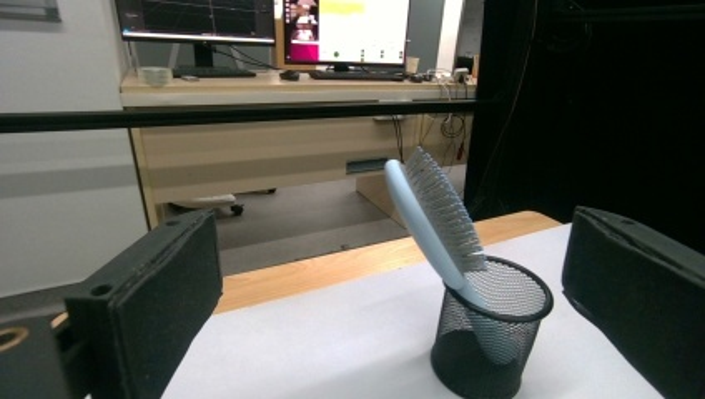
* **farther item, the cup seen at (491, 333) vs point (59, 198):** point (59, 198)
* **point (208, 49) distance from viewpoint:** 63 inches
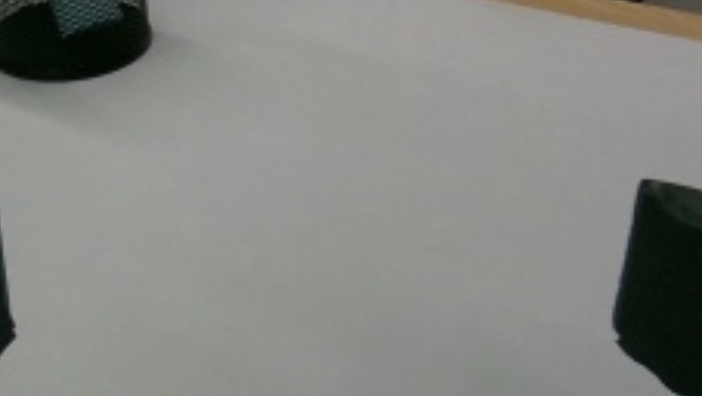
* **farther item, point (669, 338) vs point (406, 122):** point (406, 122)
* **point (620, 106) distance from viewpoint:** 13 inches
